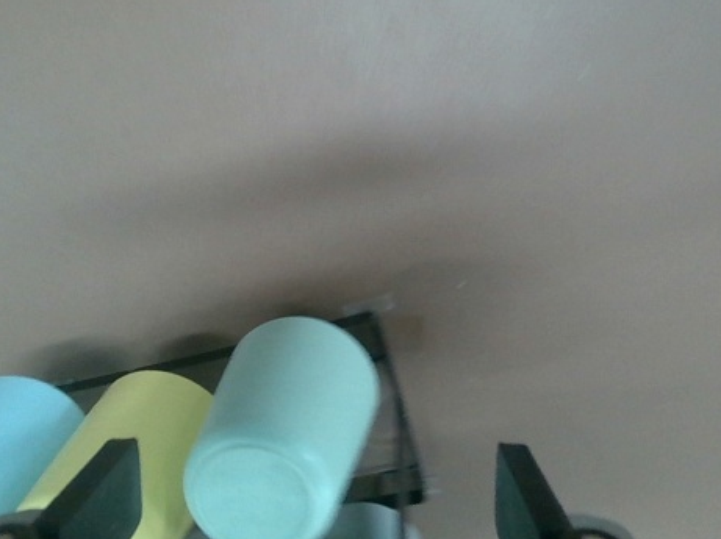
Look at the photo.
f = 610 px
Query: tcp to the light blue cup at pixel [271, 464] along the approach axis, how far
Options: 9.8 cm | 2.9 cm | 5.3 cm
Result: 5.3 cm
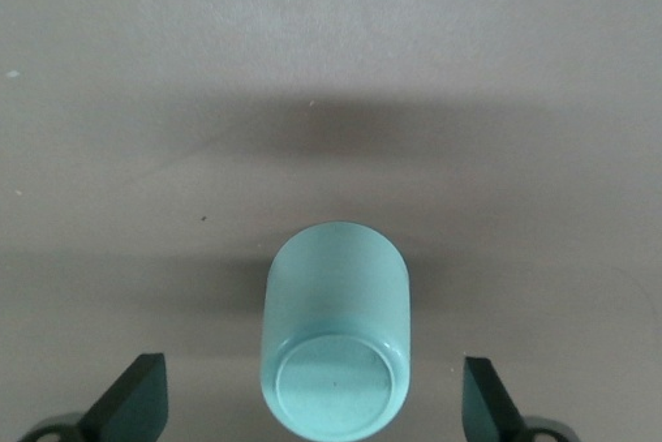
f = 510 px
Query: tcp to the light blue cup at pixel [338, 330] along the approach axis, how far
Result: 1.7 cm
